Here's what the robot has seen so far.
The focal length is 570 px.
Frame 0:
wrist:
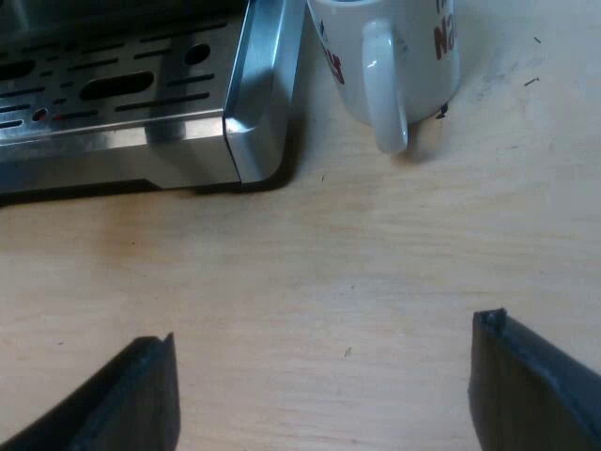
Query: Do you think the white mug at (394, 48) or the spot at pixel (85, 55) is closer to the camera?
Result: the white mug at (394, 48)
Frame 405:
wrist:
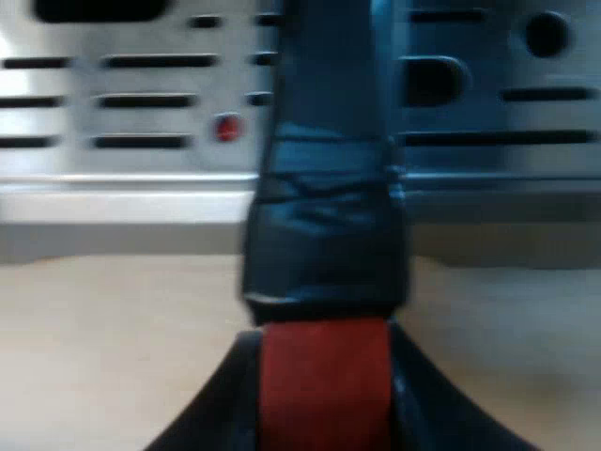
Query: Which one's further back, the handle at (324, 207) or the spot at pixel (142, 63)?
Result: the spot at pixel (142, 63)
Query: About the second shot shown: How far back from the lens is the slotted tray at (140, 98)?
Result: 21.0 centimetres
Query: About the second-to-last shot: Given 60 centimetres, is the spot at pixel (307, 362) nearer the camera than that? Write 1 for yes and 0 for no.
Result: 1
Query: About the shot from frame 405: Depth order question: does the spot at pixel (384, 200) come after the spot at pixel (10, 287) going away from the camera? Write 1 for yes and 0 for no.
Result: 0
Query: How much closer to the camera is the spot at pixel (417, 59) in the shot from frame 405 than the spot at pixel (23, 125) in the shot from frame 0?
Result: 18.2 centimetres
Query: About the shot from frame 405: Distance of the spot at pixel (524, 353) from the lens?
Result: 23.6 centimetres
